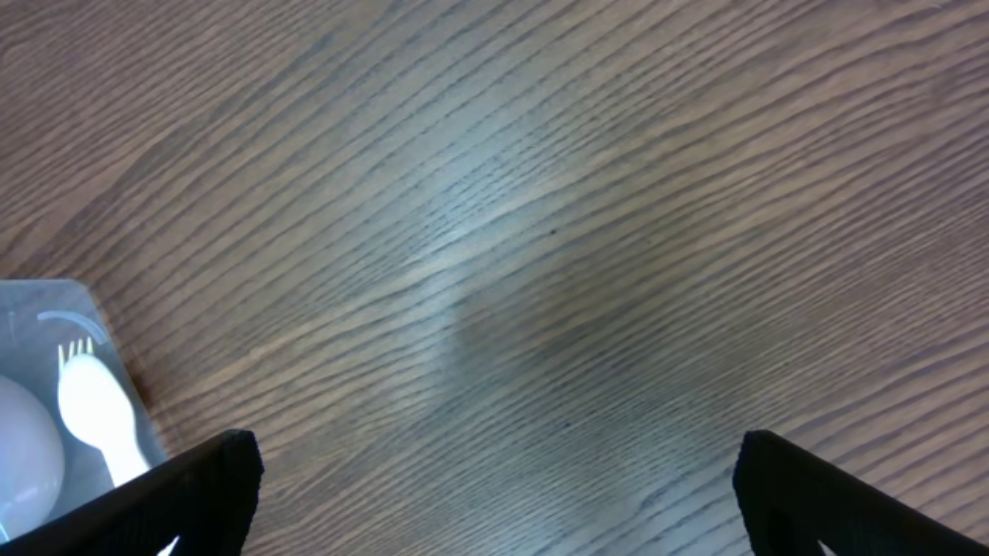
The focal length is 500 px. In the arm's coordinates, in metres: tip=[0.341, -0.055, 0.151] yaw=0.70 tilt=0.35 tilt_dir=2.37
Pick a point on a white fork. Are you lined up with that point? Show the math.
White fork: pixel (98, 408)
Where the gripper would land: (504, 321)
Gap right in the picture ≈ -0.208 m
Gap up in the picture ≈ -0.046 m
Picture right, in the arm's axes = (cos(yaw), sin(yaw)) = (cos(0.70), sin(0.70)) = (0.765, 0.644)
Picture up, in the arm's axes = (-sin(yaw), cos(yaw)) = (-0.644, 0.765)
Move = gap right × picture right + gap up × picture up = -0.208 × (0.765, 0.644) + (-0.046) × (-0.644, 0.765) = (-0.129, -0.169) m
Goal = tip + move = (0.341, -0.055) + (-0.129, -0.169) = (0.212, -0.224) m
Length of the move = √((-0.129)² + (-0.169)²) = 0.213 m
Lined up (within 0.02 m)? 0.213 ≥ 0.02, so no
